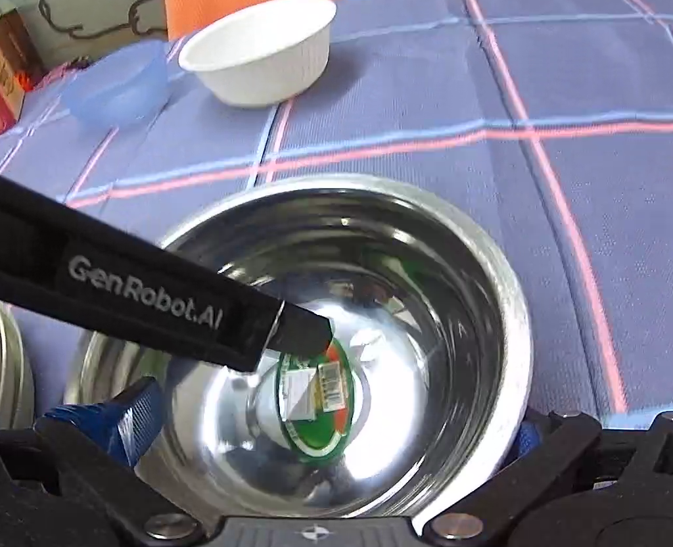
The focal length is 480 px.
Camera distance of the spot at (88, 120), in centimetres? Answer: ~36.7 centimetres
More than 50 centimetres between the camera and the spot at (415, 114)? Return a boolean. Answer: false
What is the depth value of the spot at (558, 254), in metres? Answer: ~0.188 metres
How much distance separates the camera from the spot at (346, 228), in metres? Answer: ~0.160 metres
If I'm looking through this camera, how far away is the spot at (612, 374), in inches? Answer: ~5.9 inches
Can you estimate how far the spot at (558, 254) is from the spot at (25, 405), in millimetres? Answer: ~236 millimetres
